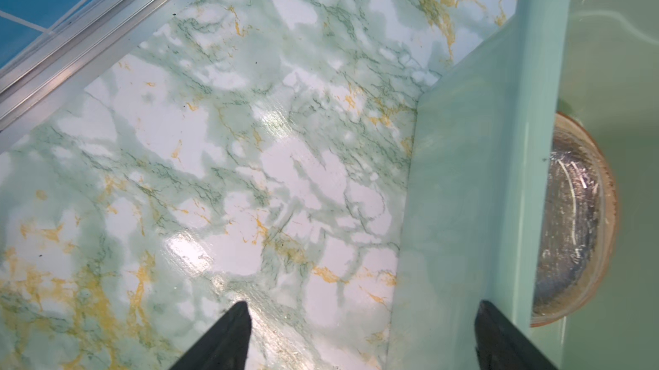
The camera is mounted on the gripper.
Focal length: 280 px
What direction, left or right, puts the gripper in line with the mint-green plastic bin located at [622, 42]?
I'm going with right.

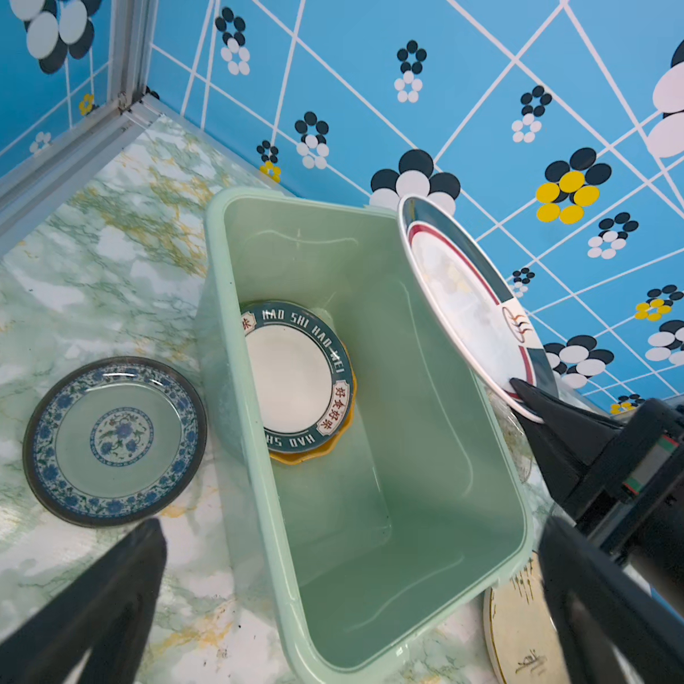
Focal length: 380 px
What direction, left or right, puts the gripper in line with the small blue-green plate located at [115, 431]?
I'm going with left.

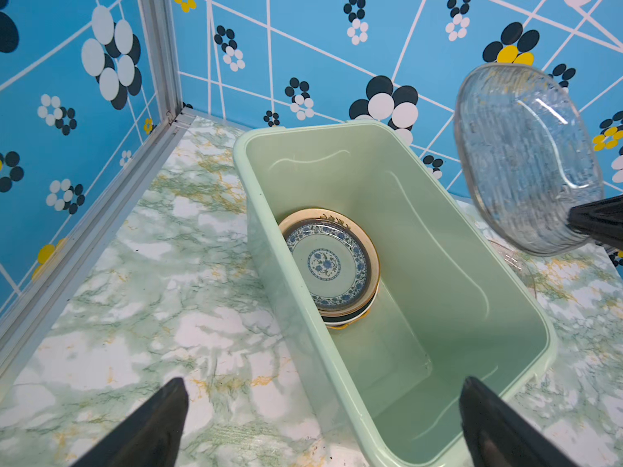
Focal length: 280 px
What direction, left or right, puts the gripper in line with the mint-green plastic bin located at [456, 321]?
I'm going with right.

